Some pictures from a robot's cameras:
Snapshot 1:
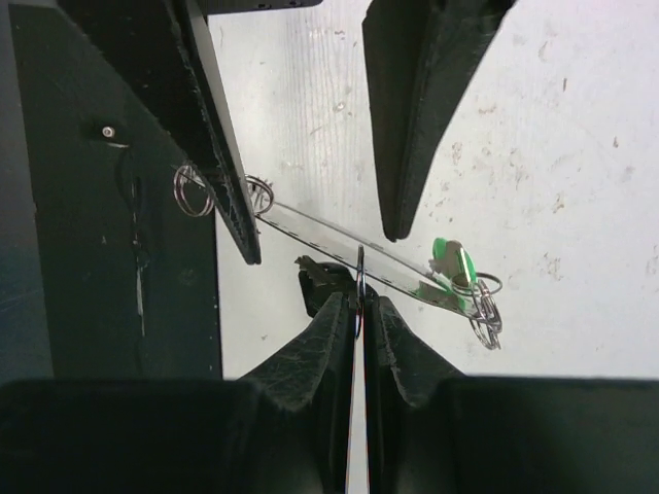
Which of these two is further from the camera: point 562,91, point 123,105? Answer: Point 562,91.
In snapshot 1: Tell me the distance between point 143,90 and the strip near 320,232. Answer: 32.3 cm.
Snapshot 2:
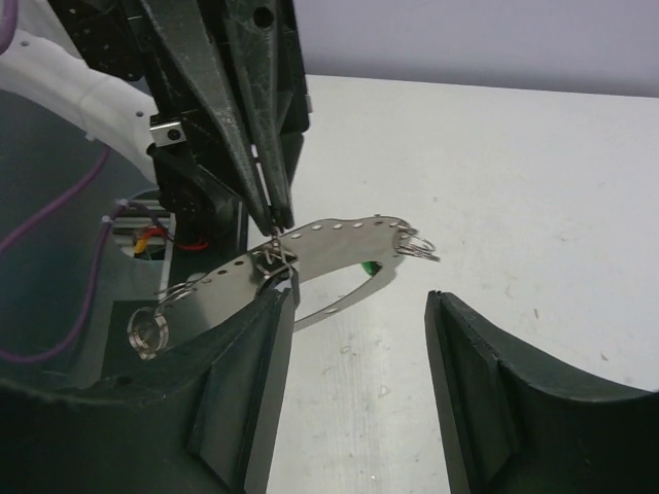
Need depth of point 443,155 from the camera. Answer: 63.3 cm.
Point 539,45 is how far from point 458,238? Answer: 35.5 cm.
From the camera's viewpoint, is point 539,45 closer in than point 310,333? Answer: Nope.
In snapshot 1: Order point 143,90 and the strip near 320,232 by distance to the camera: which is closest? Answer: Point 143,90.
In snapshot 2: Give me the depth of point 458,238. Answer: 56.9 cm.
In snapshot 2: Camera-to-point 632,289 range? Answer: 55.5 cm.
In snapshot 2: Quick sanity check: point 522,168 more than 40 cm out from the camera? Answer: Yep.
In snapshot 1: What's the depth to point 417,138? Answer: 11.7 cm.
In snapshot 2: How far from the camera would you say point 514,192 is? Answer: 61.3 cm.
